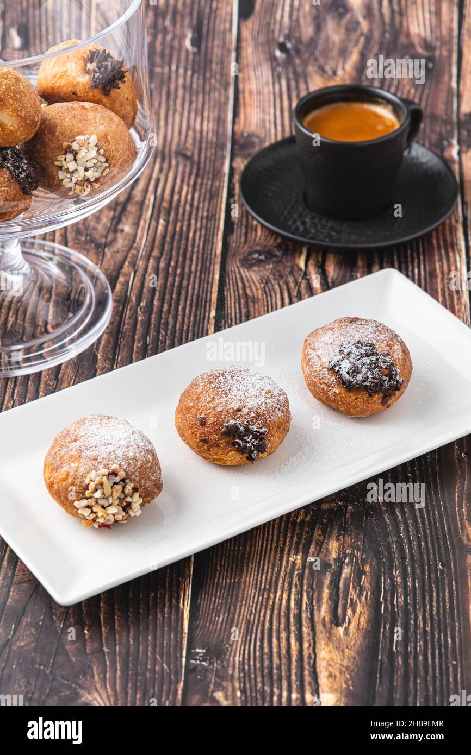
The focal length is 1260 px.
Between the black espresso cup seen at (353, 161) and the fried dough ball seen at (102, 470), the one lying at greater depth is the black espresso cup.
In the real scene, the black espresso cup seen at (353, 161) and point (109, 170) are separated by 16 centimeters, point to point.
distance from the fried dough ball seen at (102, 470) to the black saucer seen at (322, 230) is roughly 24 centimeters
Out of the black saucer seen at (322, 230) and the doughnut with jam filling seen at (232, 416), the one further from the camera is the black saucer.
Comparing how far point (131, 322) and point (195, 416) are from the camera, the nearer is point (195, 416).
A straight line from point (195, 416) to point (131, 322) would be 12 centimeters long.
